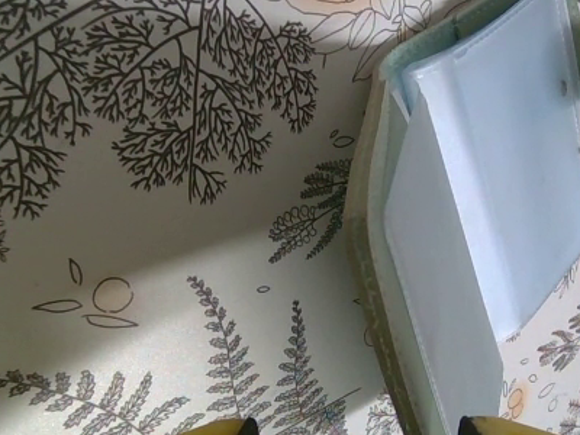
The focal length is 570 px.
Looking at this photo, is the point at (105, 413) farther from the camera than the point at (469, 89)?
no
Looking at this photo, what's the depth of the point at (139, 229) (mm)? Tell me briefly.
About 112 mm from the camera.
Distance, the point at (190, 238) to the point at (34, 90) (mm)? Tell me briefly.
Best guess: 39 mm.
Please determine whether the point at (363, 263) is closer to the camera than the point at (190, 238).
yes
